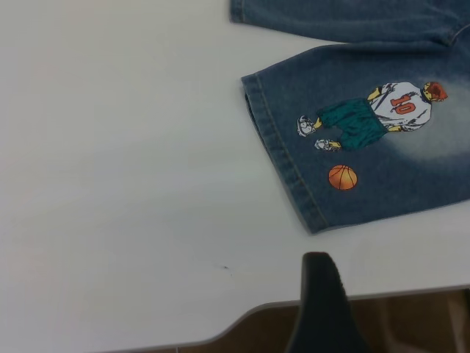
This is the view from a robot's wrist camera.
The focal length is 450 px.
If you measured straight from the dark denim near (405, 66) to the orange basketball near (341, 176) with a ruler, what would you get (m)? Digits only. 0.15
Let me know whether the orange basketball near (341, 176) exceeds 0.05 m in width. No
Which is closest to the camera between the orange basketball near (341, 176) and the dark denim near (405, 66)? orange basketball
